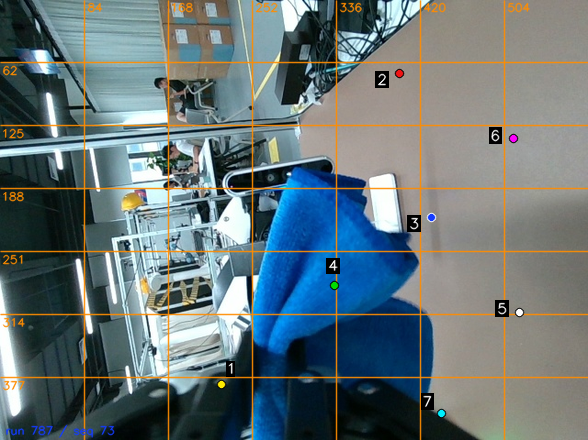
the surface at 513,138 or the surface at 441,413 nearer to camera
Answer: The surface at 513,138.
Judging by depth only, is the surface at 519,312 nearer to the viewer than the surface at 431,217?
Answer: Yes.
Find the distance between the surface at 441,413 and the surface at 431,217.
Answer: 50.8 centimetres.
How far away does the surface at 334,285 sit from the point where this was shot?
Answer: 13.8 centimetres.
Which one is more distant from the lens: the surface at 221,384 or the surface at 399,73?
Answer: The surface at 399,73.
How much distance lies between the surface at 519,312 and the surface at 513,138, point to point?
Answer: 31.2 centimetres.
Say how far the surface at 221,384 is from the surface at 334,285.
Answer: 5.4 centimetres.
